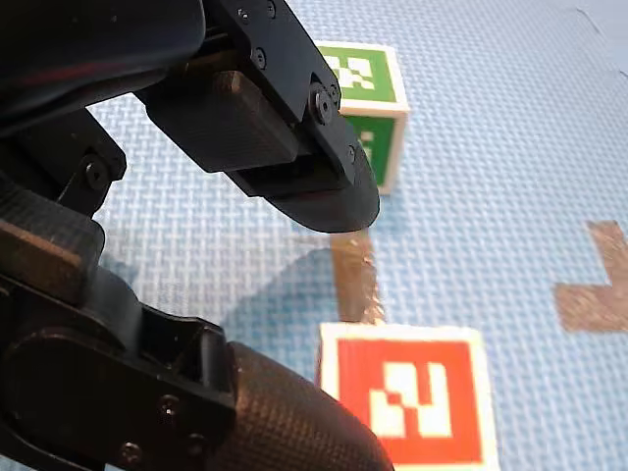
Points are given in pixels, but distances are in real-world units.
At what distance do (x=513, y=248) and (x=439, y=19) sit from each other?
12.6 centimetres

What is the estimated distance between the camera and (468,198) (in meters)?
0.197

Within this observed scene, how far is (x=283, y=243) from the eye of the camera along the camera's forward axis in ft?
0.611

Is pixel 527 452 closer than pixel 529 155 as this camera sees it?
Yes

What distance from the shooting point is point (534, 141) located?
21.5 cm

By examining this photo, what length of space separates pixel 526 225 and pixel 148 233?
0.373 feet

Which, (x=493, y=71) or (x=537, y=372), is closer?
(x=537, y=372)

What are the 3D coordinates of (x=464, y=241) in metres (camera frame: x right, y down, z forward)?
(0.055, -0.007, 0.187)

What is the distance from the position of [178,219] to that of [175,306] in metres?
0.029

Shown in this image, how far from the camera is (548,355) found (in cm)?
16.4

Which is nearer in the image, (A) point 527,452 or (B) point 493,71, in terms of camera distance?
(A) point 527,452

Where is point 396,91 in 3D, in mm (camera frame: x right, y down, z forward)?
(34, -49, 179)

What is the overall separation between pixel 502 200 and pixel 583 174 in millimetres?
40

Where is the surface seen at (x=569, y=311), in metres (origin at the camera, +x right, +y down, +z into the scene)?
(0.084, 0.013, 0.172)

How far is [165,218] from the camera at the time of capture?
0.628ft

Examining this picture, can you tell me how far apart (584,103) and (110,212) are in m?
0.186

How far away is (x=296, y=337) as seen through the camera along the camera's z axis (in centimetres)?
17.0

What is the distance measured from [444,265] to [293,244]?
0.142 feet

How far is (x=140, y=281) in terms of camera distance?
179 mm

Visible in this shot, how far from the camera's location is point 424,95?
0.227m

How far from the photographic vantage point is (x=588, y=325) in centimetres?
17.0
